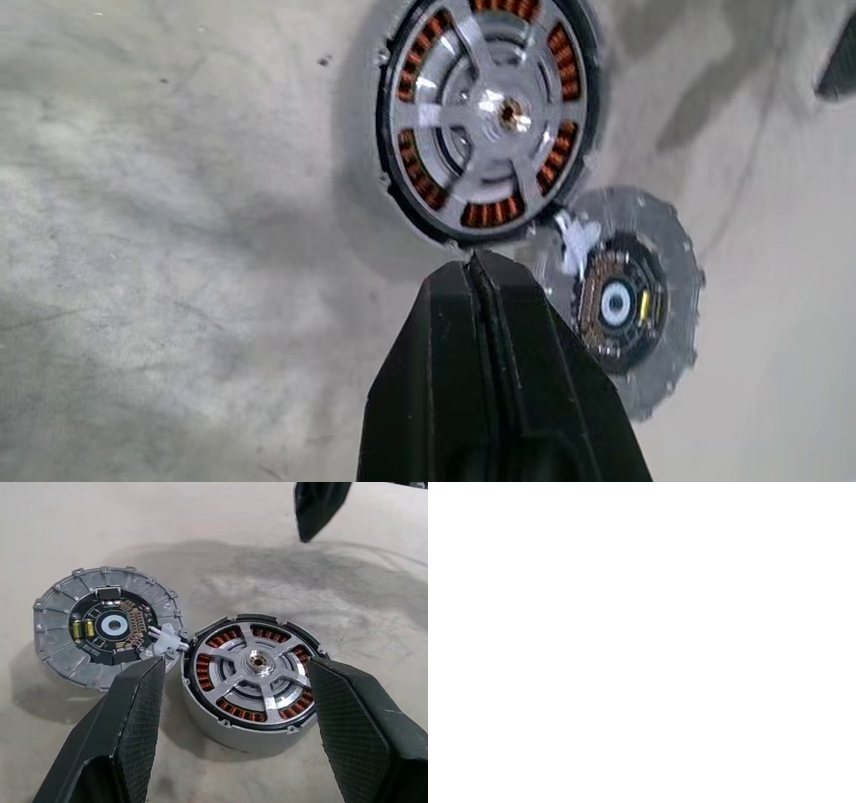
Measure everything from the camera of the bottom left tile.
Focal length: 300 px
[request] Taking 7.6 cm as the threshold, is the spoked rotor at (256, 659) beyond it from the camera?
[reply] yes
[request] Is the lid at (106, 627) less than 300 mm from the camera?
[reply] yes
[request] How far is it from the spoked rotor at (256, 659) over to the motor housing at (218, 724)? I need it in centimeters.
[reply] 4.6
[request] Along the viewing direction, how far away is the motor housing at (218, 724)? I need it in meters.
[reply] 0.144
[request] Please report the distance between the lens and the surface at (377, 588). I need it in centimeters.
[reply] 26.4
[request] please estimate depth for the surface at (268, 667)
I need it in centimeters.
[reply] 16.7
